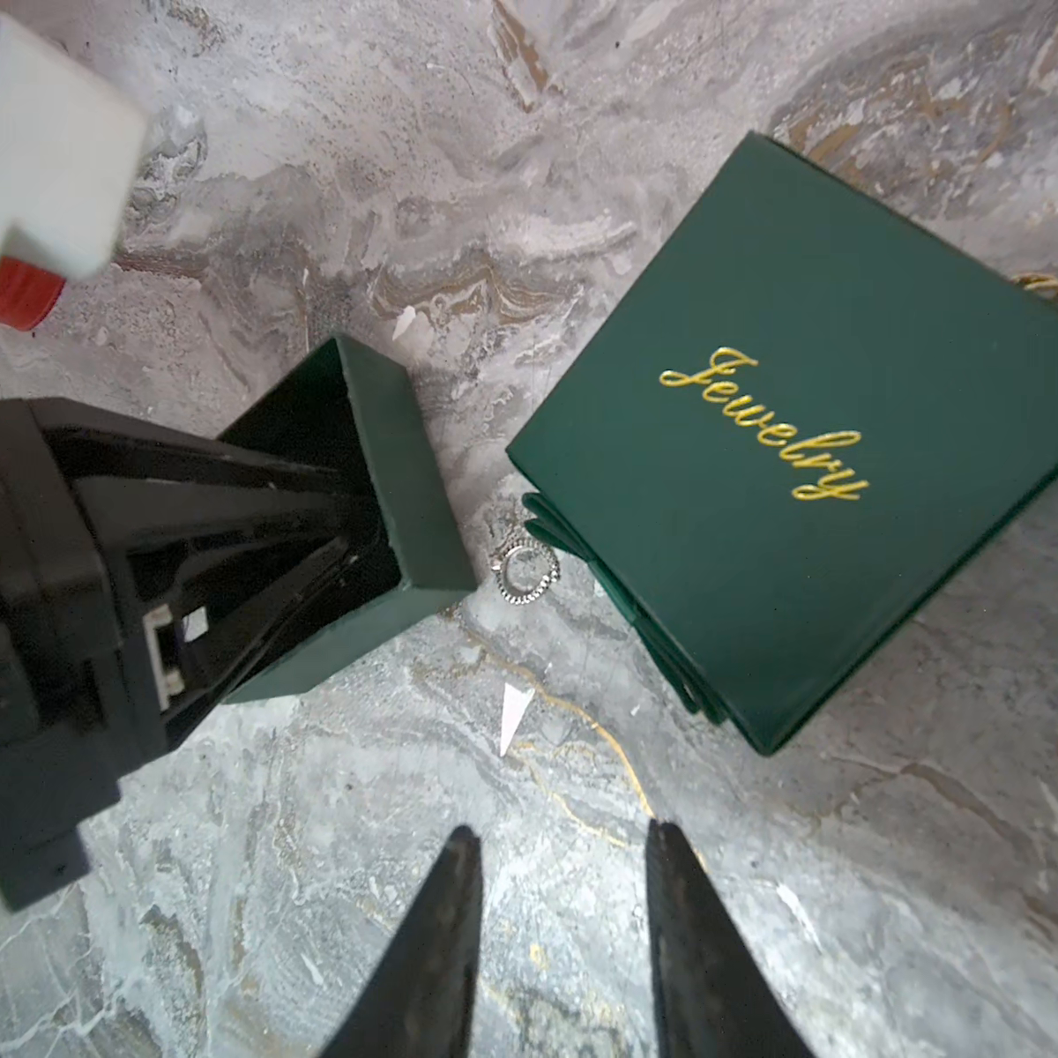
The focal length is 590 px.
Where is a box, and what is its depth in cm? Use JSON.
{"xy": [824, 398], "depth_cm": 11.1}
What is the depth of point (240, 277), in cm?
26.4
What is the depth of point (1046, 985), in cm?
11.3
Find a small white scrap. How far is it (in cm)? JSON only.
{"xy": [518, 699], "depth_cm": 17.3}
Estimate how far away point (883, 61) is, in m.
0.148
